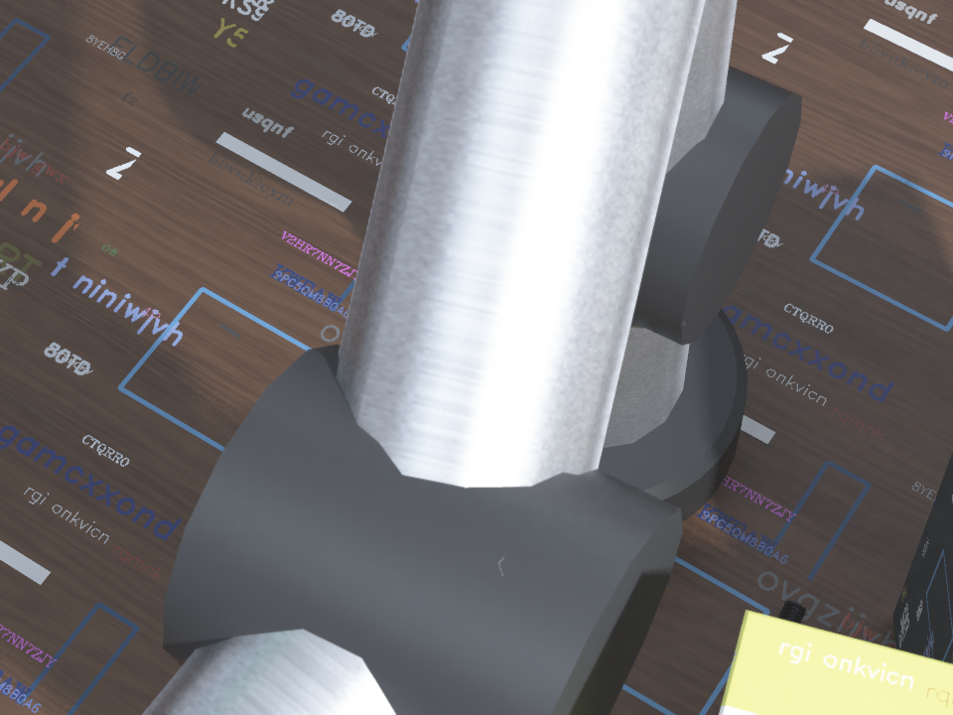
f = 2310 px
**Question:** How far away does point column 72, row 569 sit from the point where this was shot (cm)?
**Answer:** 80.1 cm

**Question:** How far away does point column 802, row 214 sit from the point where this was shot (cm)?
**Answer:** 87.3 cm

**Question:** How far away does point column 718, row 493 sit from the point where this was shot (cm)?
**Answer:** 81.4 cm

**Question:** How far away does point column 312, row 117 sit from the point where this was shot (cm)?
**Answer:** 89.7 cm

